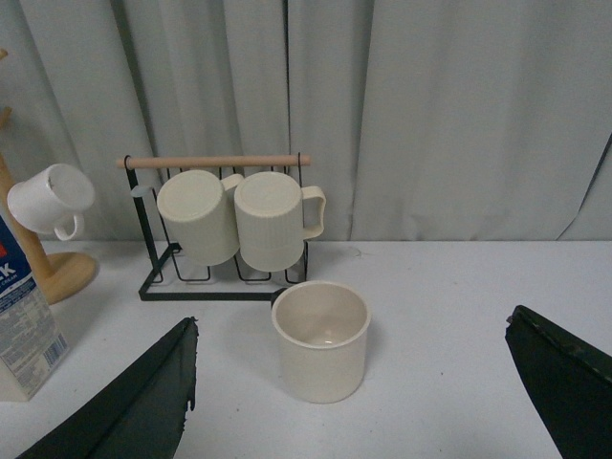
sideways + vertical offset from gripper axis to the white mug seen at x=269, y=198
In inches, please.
2.0 in to the left and 4.1 in down.
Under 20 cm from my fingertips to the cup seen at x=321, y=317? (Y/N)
N.
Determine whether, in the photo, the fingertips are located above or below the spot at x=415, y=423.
Above.
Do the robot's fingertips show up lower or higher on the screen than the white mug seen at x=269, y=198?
Lower.
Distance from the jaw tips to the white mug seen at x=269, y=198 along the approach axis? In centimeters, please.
About 30.5 cm.
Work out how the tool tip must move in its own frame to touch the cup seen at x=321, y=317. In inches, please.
0.3 in to the right, 8.8 in down and 9.6 in forward.
